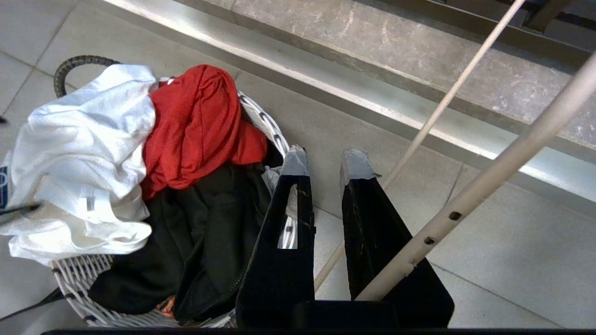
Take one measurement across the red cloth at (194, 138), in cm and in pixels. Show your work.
Physical span ≈ 12.9 cm
Edge pixels: (173, 80), (207, 174)
Apparent span = √((207 − 173)² + (174 − 80)²) = 100 px
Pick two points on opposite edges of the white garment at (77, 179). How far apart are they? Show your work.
Physical span ≈ 21.1 cm
Edge pixels: (74, 255), (81, 88)
Apparent span = √((81 − 74)² + (255 − 88)²) = 167 px
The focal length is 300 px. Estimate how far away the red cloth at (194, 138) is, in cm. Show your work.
Distance from the camera = focal length × physical span / apparent span = 300 × 12.9 / 100 = 38.7 cm
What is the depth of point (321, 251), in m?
0.70
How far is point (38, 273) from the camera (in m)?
0.77
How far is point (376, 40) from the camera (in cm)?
46.1
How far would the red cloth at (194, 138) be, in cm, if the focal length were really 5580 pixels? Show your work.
Distance from the camera = focal length × physical span / apparent span = 5580 × 12.9 / 100 = 719.8 cm
